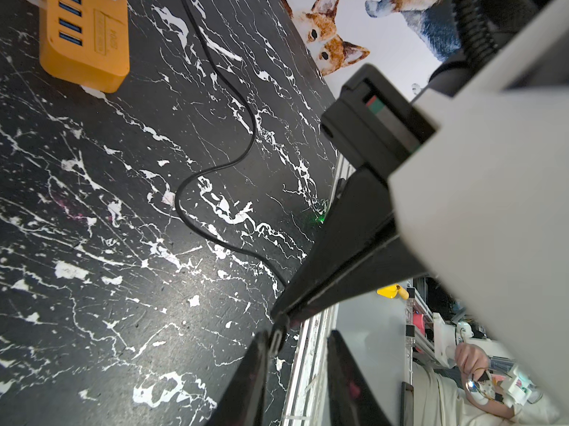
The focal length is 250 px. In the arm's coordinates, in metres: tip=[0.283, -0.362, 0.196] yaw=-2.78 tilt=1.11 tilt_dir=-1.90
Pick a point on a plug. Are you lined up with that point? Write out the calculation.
Plug: at (279, 338)
Going straight down, the gripper lands at: (124, 313)
Offset right in the image ~ 0.007 m
Offset up in the image ~ -0.002 m
Image right, in the arm's axes = (cos(yaw), sin(yaw)) = (cos(-2.78), sin(-2.78)) = (-0.935, -0.354)
Image up, in the arm's axes = (-sin(yaw), cos(yaw)) = (0.354, -0.935)
Move = offset right * image right + offset up * image up = 0.007 * (-0.935, -0.354) + (-0.002) * (0.354, -0.935) = (-0.007, -0.001) m
New position = tip + move = (0.283, -0.362) + (-0.007, -0.001) = (0.276, -0.363) m
Distance to move = sqrt((-0.007)**2 + (-0.001)**2) = 0.007 m
Lined up (within 0.02 m)? 0.007 < 0.02, so yes
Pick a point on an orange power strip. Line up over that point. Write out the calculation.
Orange power strip: at (85, 36)
Going straight down, the gripper lands at: (124, 313)
Offset right in the image ~ -0.069 m
Offset up in the image ~ 0.188 m
Image right, in the arm's axes = (cos(yaw), sin(yaw)) = (cos(-2.78), sin(-2.78)) = (-0.935, -0.354)
Image up, in the arm's axes = (-sin(yaw), cos(yaw)) = (0.354, -0.935)
Move = offset right * image right + offset up * image up = -0.069 * (-0.935, -0.354) + 0.188 * (0.354, -0.935) = (0.131, -0.151) m
New position = tip + move = (0.283, -0.362) + (0.131, -0.151) = (0.414, -0.513) m
Distance to move = sqrt(0.131**2 + (-0.151)**2) = 0.200 m
Already lined up (within 0.02 m)? 0.200 >= 0.02, so no
